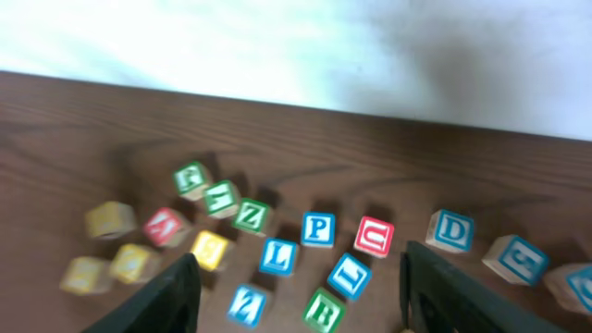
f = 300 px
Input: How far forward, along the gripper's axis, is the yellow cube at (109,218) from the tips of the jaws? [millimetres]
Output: 196
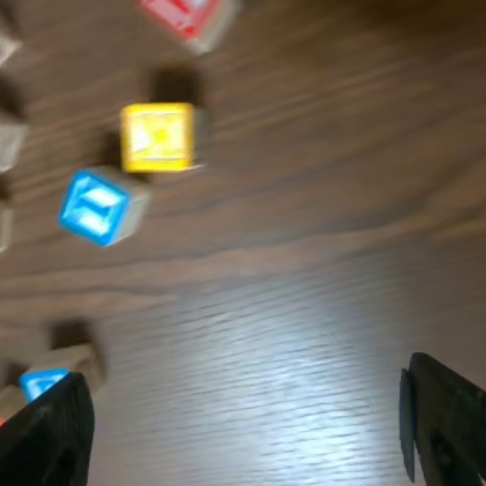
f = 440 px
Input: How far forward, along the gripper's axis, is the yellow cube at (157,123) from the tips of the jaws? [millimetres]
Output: 135
